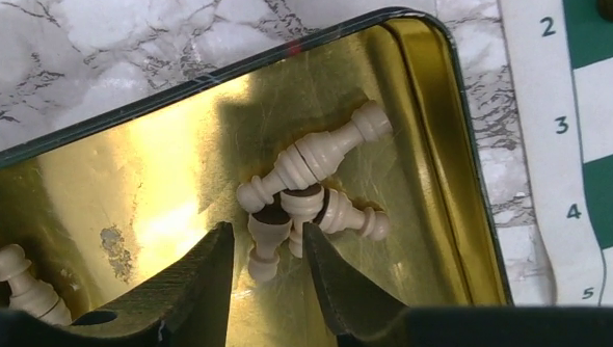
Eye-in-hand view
Pixel (190,132) lies at roughly 162 millimetres from the camera.
Pixel (164,175) has a depth from the camera of 165 millimetres.
The distance from the camera to pixel (151,289) is 88 millimetres.
The camera sees pixel (126,164) at a depth of 163 millimetres.
The depth at pixel (410,345) is 35 millimetres.
